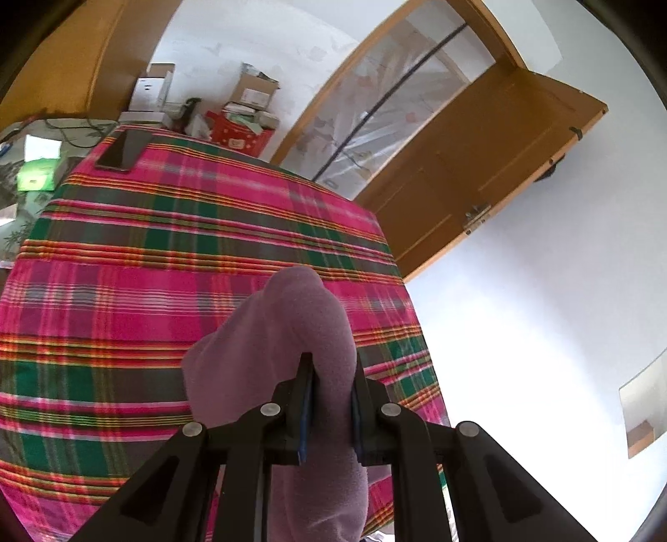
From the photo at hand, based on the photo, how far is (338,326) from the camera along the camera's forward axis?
0.363ft

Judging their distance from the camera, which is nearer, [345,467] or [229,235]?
[345,467]

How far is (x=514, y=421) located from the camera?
0.940 meters

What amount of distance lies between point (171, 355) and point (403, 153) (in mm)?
1948

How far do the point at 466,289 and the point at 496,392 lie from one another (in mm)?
601

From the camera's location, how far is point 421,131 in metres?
1.541

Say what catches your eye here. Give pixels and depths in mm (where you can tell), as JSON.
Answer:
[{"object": "dark phone", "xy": [121, 151]}, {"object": "side table", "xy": [25, 195]}, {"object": "garment", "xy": [291, 333], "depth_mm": 114}, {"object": "green tissue box", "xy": [37, 177]}, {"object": "wooden door", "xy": [479, 166], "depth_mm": 1040}]

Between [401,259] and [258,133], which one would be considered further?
[401,259]

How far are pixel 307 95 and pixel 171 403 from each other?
4.730ft

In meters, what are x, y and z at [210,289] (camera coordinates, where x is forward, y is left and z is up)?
(0.305, 0.156, 0.003)

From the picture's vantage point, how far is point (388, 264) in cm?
63.7

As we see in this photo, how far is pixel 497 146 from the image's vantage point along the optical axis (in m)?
0.954

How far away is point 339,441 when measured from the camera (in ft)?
0.274

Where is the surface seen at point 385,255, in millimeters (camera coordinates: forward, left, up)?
(660, -143, 98)

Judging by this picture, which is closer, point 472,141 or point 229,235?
point 229,235

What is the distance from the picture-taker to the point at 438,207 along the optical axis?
1.233 metres

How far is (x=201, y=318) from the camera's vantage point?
0.278 m

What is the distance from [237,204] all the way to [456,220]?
1049 millimetres
